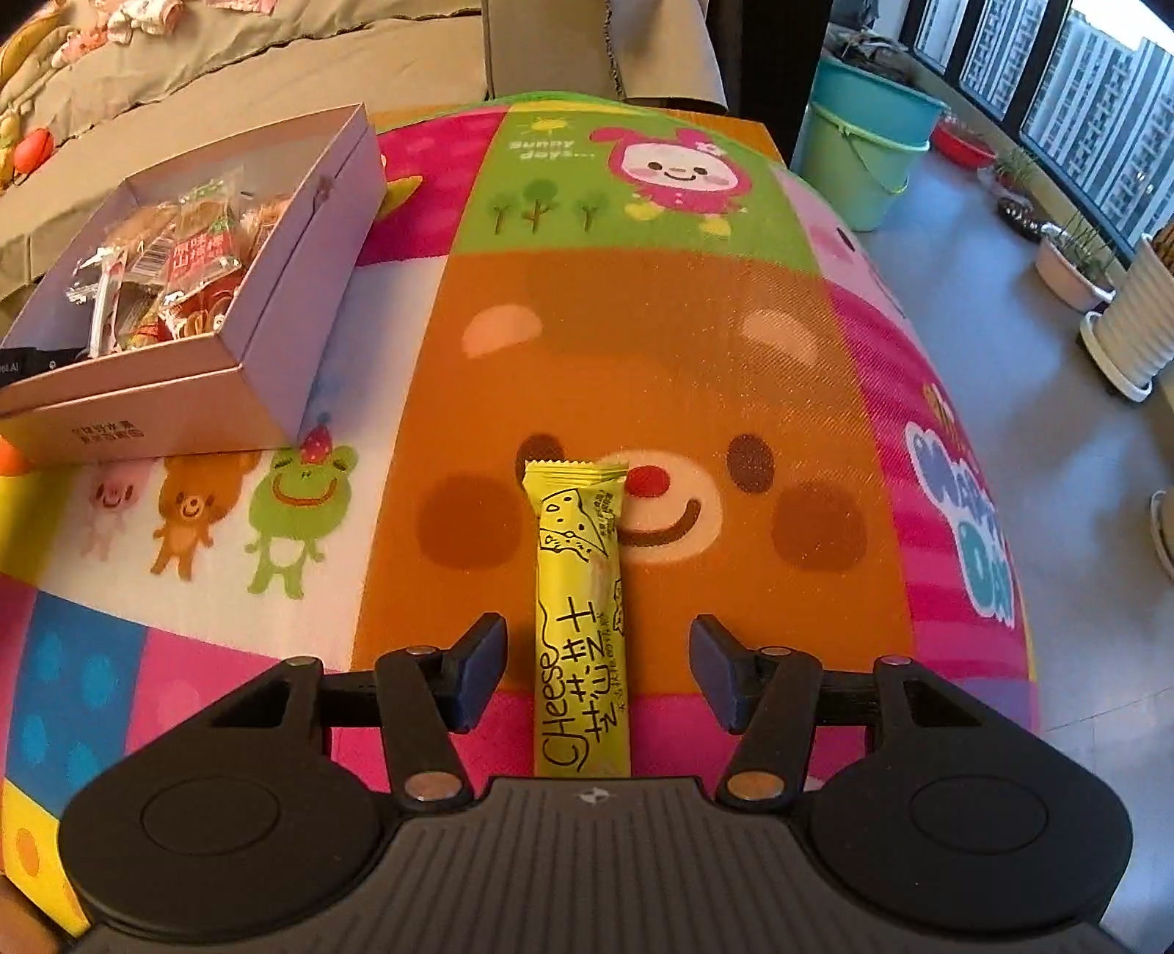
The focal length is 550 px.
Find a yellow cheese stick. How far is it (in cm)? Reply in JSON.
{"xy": [580, 624], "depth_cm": 15.6}
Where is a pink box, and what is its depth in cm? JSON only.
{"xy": [279, 346], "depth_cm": 18.6}
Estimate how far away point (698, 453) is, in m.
0.20
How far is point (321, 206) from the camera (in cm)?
20.8
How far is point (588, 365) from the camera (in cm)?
22.1
